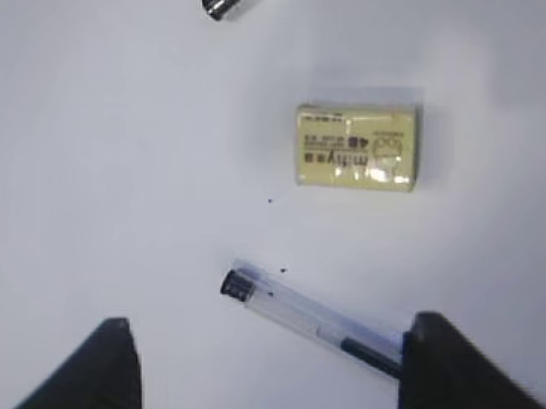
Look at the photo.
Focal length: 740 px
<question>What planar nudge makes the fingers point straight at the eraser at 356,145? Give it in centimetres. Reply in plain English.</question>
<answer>Roughly 2.6 centimeters right and 0.1 centimeters up.</answer>
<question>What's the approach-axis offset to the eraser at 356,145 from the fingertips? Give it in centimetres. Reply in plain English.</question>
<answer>8.2 centimeters.</answer>
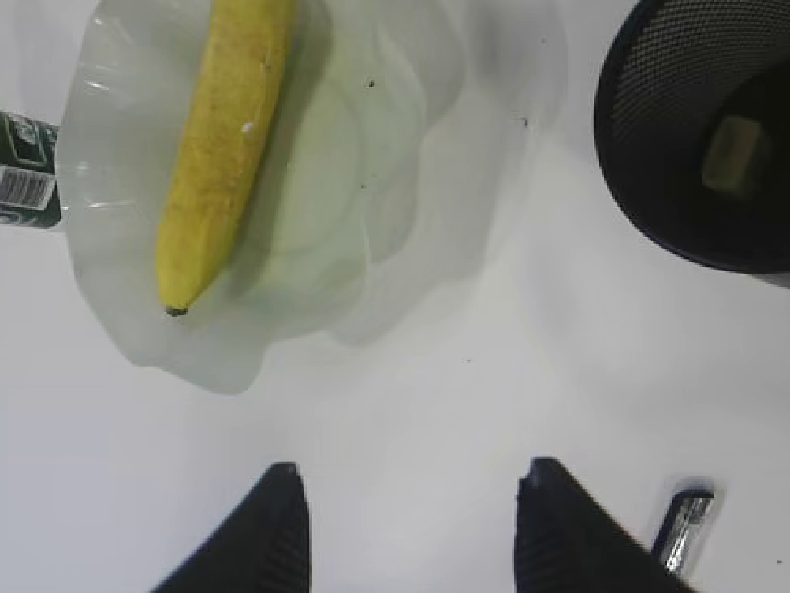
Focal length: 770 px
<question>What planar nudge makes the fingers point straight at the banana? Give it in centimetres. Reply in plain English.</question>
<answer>Roughly 8.2 centimeters left and 0.3 centimeters up.</answer>
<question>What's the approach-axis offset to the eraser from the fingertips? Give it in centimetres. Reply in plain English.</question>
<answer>14.2 centimeters.</answer>
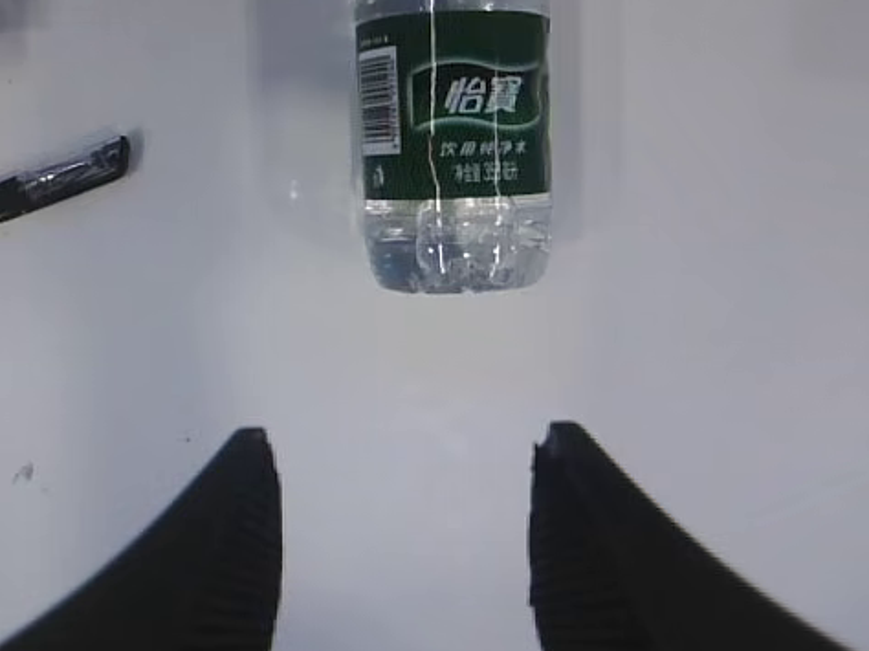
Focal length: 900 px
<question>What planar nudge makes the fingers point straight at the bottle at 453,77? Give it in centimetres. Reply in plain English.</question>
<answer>Roughly 1.7 centimeters right and 1.5 centimeters up.</answer>
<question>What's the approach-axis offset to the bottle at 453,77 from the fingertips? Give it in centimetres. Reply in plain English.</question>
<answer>15.8 centimeters.</answer>
